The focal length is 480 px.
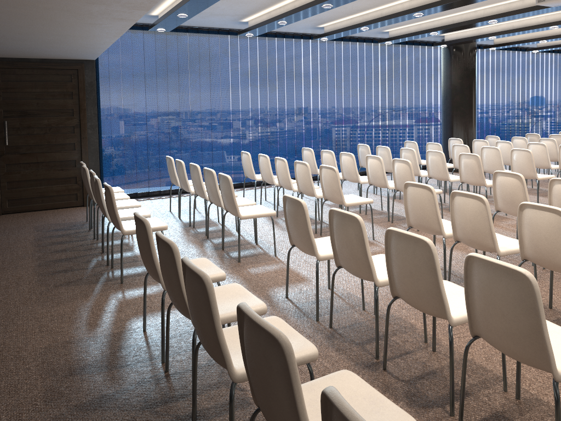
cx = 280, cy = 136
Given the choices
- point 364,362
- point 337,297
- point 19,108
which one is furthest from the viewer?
point 19,108

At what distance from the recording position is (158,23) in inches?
292

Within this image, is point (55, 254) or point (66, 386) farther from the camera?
point (55, 254)

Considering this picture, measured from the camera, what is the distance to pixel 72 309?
151 inches

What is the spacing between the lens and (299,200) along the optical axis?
357 cm

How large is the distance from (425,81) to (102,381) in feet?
34.2

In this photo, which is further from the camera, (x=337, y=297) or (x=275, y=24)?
(x=275, y=24)

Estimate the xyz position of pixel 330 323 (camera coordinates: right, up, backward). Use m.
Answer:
(0.36, -1.33, -3.42)

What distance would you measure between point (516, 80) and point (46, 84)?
1167 centimetres

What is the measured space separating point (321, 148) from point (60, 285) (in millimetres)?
6774

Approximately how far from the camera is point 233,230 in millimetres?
6265

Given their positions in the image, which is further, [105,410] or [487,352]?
[487,352]

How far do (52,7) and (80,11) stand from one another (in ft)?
0.75

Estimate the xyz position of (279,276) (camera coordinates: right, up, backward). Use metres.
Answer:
(-0.01, -1.31, -4.51)

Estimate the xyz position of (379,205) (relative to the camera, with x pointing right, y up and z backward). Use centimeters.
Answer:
(159, -110, -769)

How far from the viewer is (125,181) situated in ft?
28.1

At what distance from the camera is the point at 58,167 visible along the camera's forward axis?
791 cm

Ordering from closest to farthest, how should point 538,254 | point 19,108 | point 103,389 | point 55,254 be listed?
point 103,389
point 538,254
point 55,254
point 19,108

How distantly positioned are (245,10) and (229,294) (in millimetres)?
5604

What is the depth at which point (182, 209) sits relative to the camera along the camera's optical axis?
25.2ft

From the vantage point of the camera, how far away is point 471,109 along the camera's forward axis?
11.2m

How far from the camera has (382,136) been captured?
11.2 metres

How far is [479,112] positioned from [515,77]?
1.71 m
